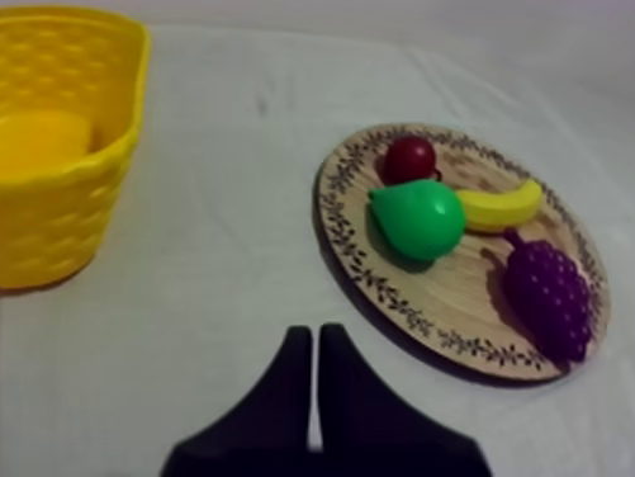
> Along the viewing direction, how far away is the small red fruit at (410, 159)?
About 45.9 centimetres.
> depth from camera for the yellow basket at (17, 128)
About 38.8 centimetres.
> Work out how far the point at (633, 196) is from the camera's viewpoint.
About 64.8 centimetres.
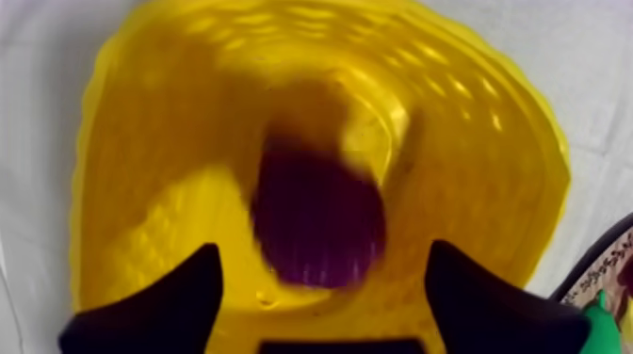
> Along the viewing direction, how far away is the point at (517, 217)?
About 14.3 centimetres.
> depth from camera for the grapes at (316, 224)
About 20.0 centimetres.
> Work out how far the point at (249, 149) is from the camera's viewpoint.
About 22.9 centimetres.
